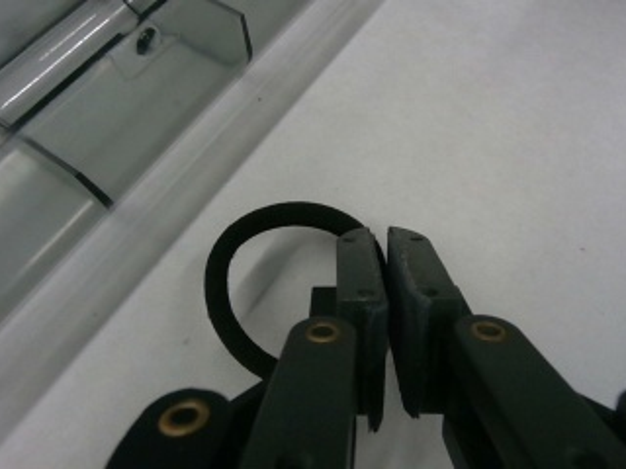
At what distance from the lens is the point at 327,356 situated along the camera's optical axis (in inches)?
2.47

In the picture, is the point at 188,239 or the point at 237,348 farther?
the point at 188,239

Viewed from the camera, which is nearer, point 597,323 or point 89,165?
point 597,323

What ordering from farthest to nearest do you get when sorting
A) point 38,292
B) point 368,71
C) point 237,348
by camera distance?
1. point 368,71
2. point 38,292
3. point 237,348

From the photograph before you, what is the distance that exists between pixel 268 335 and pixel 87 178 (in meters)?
0.072

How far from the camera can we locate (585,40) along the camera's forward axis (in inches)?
5.49

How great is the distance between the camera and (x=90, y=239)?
0.121 m

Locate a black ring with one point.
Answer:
[253, 256]

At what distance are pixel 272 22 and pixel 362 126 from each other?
0.174 ft

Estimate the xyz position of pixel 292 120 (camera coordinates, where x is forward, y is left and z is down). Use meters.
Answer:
(0.133, 0.006, -0.035)

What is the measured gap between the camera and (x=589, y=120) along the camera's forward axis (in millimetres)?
127

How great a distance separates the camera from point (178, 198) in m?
0.124

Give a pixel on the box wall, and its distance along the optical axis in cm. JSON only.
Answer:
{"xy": [126, 235], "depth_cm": 12.1}

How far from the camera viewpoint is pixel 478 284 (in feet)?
0.358

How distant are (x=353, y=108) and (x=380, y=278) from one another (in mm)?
71

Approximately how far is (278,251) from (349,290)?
4.3 cm

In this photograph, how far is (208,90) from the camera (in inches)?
5.44

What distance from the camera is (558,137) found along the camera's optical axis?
12.5 centimetres

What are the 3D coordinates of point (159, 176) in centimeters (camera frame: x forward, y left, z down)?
(12.7, 4.4, -1.7)
